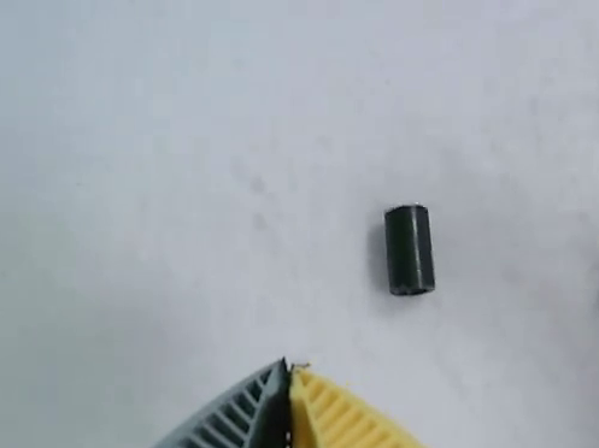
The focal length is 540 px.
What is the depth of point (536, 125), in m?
0.239
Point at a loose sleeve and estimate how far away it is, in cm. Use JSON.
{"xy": [409, 251], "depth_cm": 21.8}
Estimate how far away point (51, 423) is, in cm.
23.8
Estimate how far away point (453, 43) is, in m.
0.256
